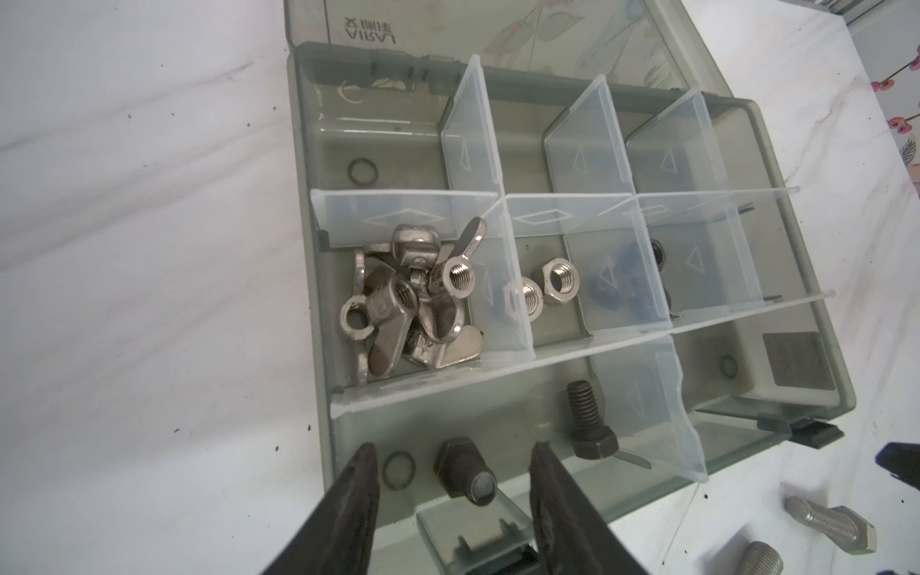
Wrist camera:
1. lateral delta fingertips to the silver screw near 764,556
Give it in inches.
right by 7.5 inches
2. Operator here: in the gripper camera, should I jog up or down to aim at the silver screw near 764,556?
down
